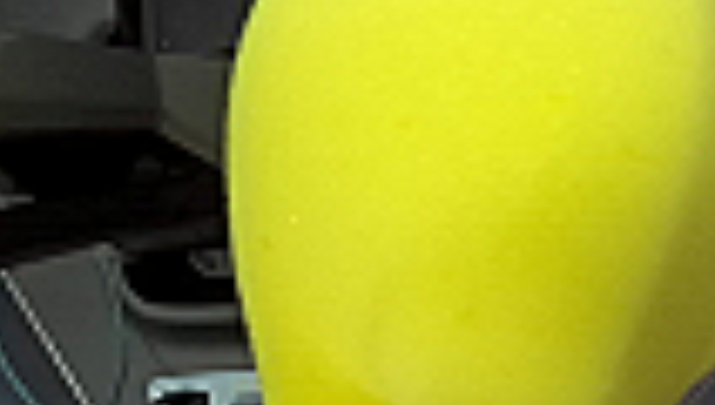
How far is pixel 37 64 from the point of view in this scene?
7.55 inches

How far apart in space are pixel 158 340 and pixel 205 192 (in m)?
0.239

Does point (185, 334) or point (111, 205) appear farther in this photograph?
point (185, 334)

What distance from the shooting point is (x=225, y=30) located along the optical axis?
465mm

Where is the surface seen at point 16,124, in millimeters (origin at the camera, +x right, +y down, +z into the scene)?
(-105, -24, 186)

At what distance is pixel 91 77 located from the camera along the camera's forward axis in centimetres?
21.2

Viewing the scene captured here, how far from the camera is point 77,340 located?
0.487 metres

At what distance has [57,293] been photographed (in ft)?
1.601

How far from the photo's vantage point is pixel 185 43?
1.558 ft

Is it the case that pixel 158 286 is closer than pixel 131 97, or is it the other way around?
pixel 131 97

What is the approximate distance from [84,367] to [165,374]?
0.079 meters

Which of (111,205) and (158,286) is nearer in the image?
(111,205)

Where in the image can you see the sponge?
(522, 185)

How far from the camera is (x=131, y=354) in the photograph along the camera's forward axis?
1.548 ft

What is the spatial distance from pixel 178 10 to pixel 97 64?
0.281m

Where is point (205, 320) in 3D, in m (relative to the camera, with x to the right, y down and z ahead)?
(-0.106, 0.083, 0.419)

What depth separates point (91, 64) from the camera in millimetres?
214
